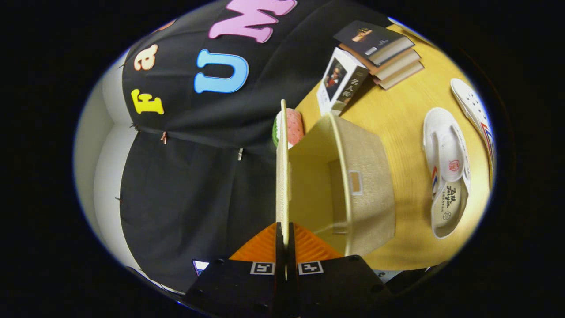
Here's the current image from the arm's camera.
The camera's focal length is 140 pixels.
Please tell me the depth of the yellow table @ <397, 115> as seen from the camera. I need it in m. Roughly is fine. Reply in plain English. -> The distance from the camera to the yellow table @ <397, 115> is 0.25 m.
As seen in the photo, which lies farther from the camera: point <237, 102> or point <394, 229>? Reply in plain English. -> Out of point <237, 102> and point <394, 229>, the one further from the camera is point <237, 102>.
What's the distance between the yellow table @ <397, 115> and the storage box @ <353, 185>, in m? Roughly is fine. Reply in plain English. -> Straight-line distance, the yellow table @ <397, 115> to the storage box @ <353, 185>: 0.25 m.
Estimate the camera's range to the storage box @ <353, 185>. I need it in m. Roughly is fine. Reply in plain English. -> In camera coordinates, the storage box @ <353, 185> has a depth of 0.17 m.
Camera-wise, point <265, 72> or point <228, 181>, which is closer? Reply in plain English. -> In the comparison between point <265, 72> and point <228, 181>, the closer to the camera is point <265, 72>.
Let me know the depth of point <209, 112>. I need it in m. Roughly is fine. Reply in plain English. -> Point <209, 112> lies at roughly 0.80 m from the camera.
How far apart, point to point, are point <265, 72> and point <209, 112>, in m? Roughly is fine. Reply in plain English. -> From point <265, 72> to point <209, 112> it is 0.48 m.
